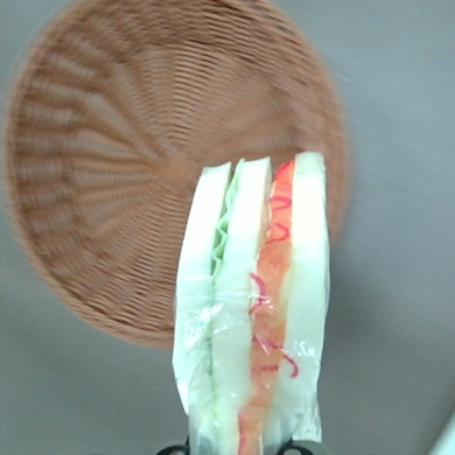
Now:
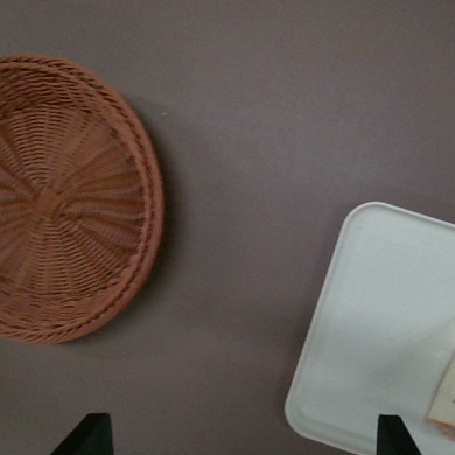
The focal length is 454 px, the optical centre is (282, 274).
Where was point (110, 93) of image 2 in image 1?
[300, 43]
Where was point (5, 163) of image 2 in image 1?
[128, 111]
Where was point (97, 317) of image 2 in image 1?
hidden
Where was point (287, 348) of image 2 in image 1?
[446, 394]
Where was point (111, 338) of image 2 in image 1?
hidden
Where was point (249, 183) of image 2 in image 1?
[439, 186]
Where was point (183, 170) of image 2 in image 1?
[357, 156]
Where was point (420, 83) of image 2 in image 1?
out of view
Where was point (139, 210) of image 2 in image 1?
hidden
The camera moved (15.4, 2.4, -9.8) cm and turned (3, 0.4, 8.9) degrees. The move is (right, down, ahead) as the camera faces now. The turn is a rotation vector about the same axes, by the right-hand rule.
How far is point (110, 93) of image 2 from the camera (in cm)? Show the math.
Same point in image 1: (300, 43)
Lens distortion: small
With the camera's turn undone = (300, 43) rotated by (-3, -0.4, -8.9) degrees = (263, 72)
Disparity in x = 263 - 110 = 153 px
Pixels from centre = 263 - 282 = -19 px
Depth = (focal length * move right - pixels from centre * move ahead) / disparity = (454 * 15.4 - (-19) * (-9.8)) / 153 = (6991.6 - 186.2) / 153 = 6805.4 / 153 = 44.5 cm
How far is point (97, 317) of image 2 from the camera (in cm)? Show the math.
Same point in image 1: hidden, so can't triangulate
Depth by eye ≈ 45.9 cm
